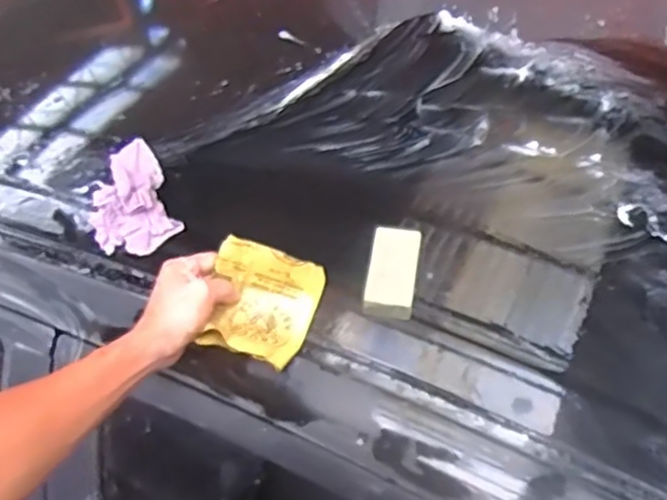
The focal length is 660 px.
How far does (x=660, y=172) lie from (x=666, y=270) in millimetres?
148

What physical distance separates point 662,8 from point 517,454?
73.4 centimetres

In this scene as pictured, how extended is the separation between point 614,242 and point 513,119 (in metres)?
0.214

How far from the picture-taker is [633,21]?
957 millimetres

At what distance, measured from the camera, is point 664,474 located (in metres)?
0.601

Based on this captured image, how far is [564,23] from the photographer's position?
965 mm

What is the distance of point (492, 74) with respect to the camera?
89.8 centimetres

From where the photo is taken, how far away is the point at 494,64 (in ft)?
2.995

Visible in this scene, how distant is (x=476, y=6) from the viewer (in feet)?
3.273

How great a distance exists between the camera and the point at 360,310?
0.676m

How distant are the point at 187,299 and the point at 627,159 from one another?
1.829 feet

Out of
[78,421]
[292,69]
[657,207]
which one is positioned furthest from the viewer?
[292,69]

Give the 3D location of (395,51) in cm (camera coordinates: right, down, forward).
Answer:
(8.9, -28.6, 94.2)

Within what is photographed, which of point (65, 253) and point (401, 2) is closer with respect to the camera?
point (65, 253)

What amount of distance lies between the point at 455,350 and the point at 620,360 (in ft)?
0.553

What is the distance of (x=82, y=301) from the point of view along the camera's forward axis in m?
0.745

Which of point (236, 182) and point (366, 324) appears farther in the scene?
point (236, 182)

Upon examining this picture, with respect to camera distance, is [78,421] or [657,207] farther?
[657,207]

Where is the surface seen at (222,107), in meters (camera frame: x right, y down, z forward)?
(-0.150, -0.193, 0.895)

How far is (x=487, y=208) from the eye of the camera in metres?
0.761

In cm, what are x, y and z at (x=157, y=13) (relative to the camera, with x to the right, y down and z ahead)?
(-45.6, -61.6, 172.7)

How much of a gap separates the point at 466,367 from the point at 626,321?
0.592 ft

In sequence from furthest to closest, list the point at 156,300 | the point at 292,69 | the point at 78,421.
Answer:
the point at 292,69, the point at 156,300, the point at 78,421
